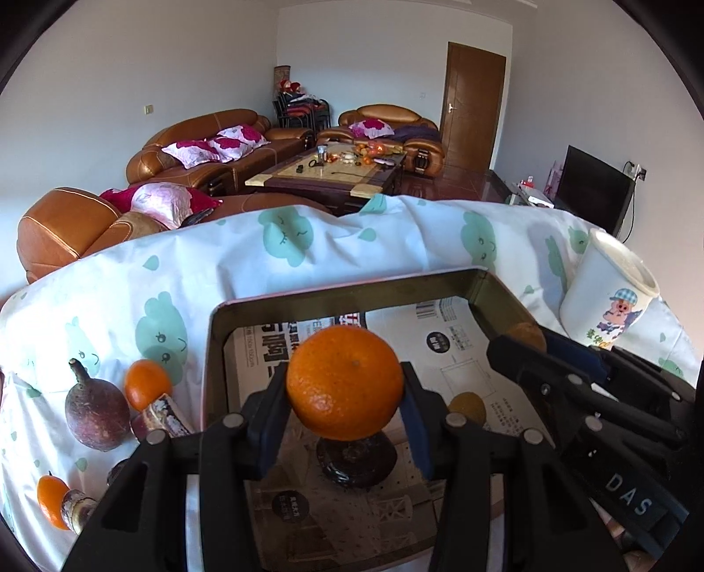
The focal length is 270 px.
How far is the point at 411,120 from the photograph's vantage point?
3007 mm

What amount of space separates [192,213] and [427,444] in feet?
4.362

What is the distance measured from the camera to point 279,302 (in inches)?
6.39

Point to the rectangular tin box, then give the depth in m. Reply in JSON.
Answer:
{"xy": [343, 293], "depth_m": 0.175}

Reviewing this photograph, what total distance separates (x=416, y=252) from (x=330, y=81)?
4410mm

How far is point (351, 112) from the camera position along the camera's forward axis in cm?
314.4

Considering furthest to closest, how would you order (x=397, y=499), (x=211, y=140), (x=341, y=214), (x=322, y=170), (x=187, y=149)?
(x=211, y=140) > (x=187, y=149) > (x=322, y=170) > (x=341, y=214) > (x=397, y=499)

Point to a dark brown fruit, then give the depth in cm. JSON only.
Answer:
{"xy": [357, 462], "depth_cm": 10.9}

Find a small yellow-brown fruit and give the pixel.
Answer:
(467,407)

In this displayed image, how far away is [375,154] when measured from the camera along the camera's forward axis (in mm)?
1779

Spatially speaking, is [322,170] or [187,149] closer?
[322,170]

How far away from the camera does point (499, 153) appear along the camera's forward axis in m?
3.153

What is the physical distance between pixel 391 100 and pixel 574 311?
4.227m

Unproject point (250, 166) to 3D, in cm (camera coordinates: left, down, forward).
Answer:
(80.5, -115.3, 200.6)

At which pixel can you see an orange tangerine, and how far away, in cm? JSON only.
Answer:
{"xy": [346, 382], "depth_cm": 8.9}

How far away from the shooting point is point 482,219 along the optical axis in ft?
0.739

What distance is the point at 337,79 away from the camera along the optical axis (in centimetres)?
306.3

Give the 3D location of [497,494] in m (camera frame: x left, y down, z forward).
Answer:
(-0.088, 0.111, 0.105)

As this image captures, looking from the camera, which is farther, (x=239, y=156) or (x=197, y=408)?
(x=239, y=156)

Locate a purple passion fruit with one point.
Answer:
[97, 412]

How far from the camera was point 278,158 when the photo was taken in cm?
239.8

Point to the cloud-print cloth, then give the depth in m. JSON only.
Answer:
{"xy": [308, 247], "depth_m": 0.188}

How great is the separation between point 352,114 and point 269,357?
3.986 m
